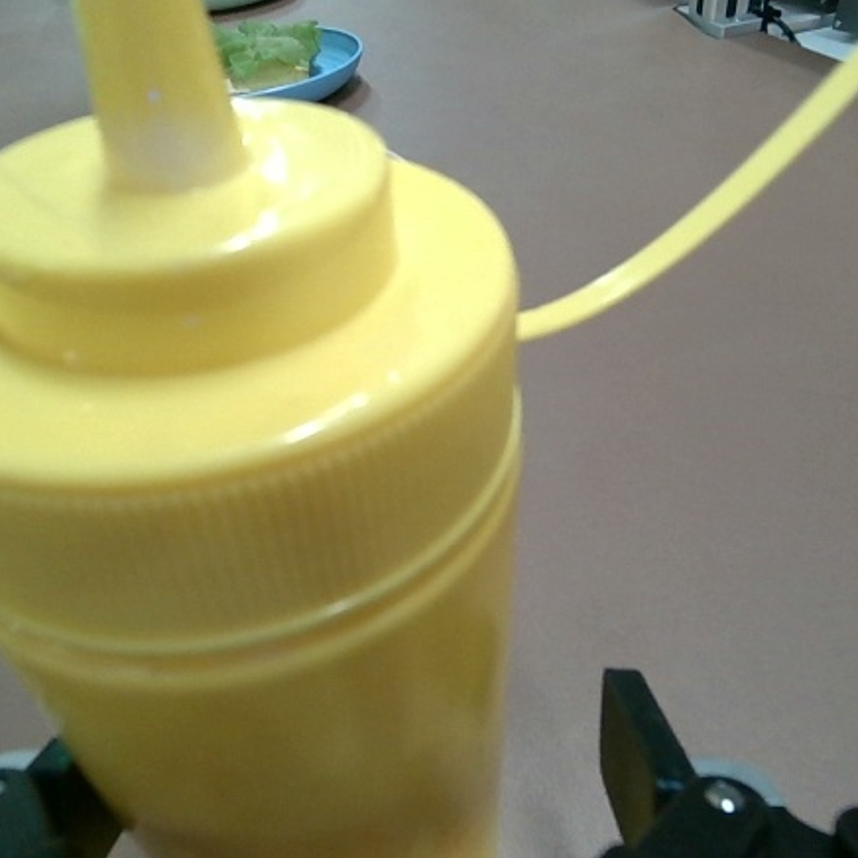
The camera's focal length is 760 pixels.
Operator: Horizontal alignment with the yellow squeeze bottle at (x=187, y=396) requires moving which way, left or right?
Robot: I'd say left.
